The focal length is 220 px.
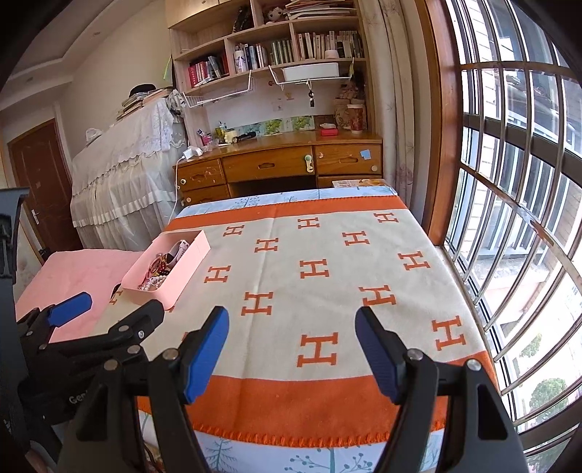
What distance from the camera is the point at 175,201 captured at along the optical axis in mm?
1323

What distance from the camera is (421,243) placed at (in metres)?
0.37

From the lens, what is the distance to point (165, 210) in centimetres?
125.0

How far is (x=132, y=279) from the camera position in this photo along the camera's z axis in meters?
0.37

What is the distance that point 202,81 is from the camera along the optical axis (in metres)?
1.08

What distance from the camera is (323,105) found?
1.27 metres

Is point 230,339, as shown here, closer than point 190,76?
Yes

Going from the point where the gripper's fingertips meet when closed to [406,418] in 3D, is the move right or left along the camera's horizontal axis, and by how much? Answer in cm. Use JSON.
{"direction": "right", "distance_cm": 3.3}

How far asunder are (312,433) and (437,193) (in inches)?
35.59

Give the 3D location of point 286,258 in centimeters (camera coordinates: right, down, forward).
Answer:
(-1.1, 1.5, 39.8)

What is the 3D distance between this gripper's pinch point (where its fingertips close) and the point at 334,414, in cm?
14.8

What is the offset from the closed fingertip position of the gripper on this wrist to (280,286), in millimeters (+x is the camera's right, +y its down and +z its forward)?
(-18, 19, 216)

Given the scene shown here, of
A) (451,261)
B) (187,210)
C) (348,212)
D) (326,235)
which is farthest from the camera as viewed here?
(451,261)

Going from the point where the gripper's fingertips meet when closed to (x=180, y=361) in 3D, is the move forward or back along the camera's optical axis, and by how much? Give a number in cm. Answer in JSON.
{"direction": "back", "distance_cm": 5.7}

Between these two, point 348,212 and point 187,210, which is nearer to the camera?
point 348,212

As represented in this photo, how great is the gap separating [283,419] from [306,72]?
1.37 metres

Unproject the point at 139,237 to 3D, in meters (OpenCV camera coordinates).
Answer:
(-1.159, -0.098, 1.399)

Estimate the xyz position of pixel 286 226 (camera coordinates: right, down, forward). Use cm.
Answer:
(-1.3, -5.2, 48.7)

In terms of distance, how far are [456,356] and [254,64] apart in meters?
1.62

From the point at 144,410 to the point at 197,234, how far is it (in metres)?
0.35

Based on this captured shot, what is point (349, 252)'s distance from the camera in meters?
0.39

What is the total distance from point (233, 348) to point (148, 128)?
1.51 meters

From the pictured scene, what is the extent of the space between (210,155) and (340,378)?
1.25m

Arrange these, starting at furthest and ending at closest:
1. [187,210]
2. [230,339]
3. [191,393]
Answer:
[187,210], [230,339], [191,393]

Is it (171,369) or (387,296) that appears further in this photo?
(387,296)

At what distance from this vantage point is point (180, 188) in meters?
1.22

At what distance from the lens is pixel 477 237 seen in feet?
2.00
